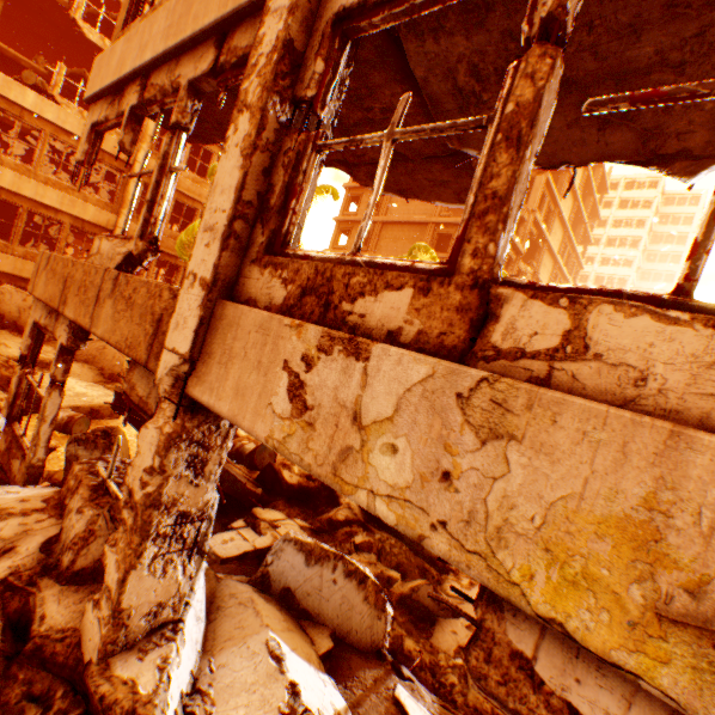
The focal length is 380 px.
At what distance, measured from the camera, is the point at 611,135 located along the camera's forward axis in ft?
11.0

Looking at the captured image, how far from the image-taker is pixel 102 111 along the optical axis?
5.37 metres

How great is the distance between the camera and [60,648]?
8.78 ft

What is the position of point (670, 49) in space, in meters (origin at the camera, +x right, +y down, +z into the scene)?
(2.05, -2.02, 2.55)

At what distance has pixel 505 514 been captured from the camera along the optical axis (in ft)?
4.17

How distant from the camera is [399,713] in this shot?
3.45 meters

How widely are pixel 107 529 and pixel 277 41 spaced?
13.1ft

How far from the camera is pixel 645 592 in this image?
103 cm

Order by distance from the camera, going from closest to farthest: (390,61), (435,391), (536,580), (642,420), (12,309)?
(642,420) → (536,580) → (435,391) → (390,61) → (12,309)

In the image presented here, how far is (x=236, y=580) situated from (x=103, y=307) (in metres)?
3.14

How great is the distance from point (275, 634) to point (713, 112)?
5.54 meters

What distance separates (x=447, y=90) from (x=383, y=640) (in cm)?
557

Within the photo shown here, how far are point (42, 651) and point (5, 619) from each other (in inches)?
19.5

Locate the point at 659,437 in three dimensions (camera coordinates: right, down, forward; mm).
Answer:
(837, 221, 1072)

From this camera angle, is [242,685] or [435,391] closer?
[435,391]

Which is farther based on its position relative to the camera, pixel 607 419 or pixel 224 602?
pixel 224 602

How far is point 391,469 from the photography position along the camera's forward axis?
155 cm

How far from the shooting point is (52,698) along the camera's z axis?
2.53 metres

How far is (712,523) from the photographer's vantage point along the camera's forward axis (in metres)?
0.98

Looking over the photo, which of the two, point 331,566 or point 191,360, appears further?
point 331,566

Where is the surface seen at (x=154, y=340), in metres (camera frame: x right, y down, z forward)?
(-1.59, -0.13, 2.98)

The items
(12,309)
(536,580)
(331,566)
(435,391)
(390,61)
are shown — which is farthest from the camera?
(12,309)

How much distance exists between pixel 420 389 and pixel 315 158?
5.93ft
